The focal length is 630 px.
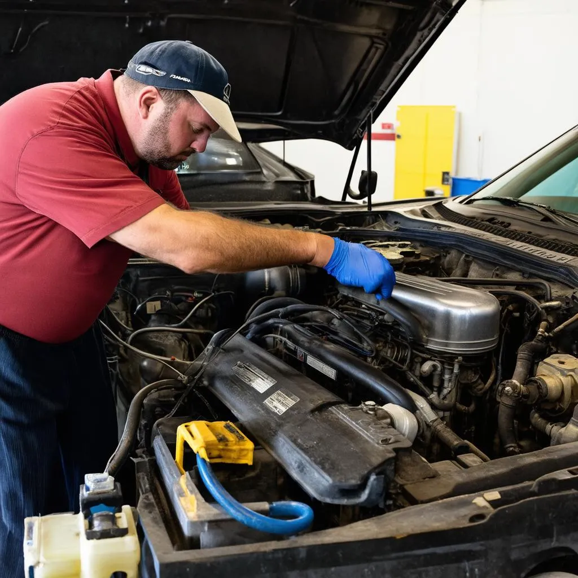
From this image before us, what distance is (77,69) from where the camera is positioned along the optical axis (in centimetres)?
257

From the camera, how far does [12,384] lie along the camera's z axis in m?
1.67

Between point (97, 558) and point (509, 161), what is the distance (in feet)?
26.9

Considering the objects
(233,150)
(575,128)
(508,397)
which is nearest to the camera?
(508,397)

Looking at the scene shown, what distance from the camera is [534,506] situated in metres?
1.24

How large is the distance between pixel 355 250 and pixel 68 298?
784mm

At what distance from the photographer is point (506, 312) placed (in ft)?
6.35

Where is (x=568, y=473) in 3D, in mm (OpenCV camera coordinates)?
(580, 383, 1310)

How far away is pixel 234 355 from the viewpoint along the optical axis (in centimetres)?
196

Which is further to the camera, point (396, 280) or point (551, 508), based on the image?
point (396, 280)

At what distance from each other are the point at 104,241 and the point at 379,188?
8.07 m

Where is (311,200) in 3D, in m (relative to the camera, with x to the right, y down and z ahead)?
(0.13, -0.52, 3.67)

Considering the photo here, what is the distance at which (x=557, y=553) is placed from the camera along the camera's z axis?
1294 mm

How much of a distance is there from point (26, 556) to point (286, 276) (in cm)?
143

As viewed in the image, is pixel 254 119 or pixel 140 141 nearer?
pixel 140 141

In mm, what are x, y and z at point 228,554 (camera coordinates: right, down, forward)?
(-105, 458, 1090)

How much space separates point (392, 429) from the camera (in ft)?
4.58

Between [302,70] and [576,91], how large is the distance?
19.1 ft

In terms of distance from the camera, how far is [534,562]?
1.25 meters

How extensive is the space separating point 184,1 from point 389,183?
278 inches

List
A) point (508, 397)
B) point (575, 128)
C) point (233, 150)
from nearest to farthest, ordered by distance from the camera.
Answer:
1. point (508, 397)
2. point (575, 128)
3. point (233, 150)

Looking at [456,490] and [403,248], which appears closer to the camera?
[456,490]

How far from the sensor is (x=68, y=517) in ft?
4.29
